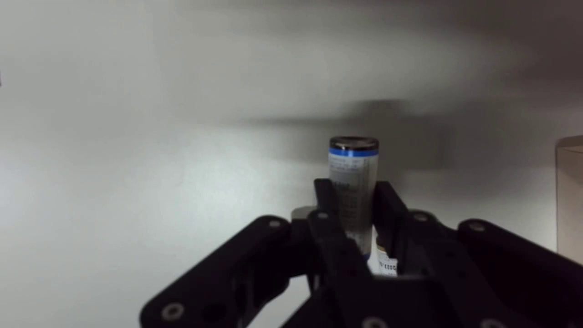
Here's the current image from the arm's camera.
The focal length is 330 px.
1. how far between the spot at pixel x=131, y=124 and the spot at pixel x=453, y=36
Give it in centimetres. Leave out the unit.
22.9
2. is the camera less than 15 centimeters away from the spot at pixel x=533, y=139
no
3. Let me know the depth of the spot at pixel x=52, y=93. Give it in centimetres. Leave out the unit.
24.2
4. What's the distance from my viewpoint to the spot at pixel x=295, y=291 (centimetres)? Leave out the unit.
25.9
